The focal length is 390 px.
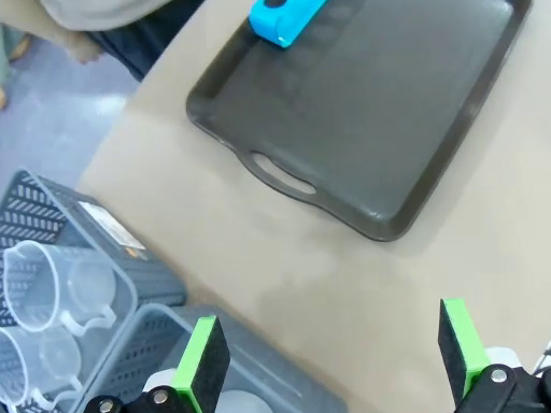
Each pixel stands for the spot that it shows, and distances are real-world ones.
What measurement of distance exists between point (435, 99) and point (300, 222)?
20.5cm

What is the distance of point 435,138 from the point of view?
0.398 metres

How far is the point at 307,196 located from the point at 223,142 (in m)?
0.112

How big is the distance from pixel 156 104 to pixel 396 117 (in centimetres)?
29.7

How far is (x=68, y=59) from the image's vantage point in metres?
1.715

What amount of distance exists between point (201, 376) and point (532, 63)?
493 mm

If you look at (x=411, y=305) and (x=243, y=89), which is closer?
(x=411, y=305)

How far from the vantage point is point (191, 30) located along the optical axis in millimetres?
485

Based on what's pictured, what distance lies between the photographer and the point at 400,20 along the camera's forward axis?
1.393 feet

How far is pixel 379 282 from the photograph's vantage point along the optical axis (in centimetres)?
39.6

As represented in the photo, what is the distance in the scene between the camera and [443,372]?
1.204 feet

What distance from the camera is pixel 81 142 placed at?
5.233ft

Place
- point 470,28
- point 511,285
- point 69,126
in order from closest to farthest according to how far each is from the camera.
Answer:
1. point 511,285
2. point 470,28
3. point 69,126

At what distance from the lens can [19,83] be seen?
1.784 meters

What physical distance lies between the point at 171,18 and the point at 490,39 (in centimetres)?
47.3

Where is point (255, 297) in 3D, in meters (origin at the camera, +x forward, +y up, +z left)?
(0.421, -0.099, 0.022)

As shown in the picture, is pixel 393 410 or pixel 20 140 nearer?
pixel 393 410

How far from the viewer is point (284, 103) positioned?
0.440 metres

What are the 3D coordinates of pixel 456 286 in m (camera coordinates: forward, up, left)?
(0.377, -0.085, -0.191)

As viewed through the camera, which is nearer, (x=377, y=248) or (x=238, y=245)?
(x=377, y=248)

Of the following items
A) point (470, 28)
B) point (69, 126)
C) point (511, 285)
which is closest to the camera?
point (511, 285)

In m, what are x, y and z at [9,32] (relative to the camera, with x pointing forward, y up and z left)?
(1.655, 0.955, 1.487)

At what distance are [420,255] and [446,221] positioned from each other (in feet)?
0.152
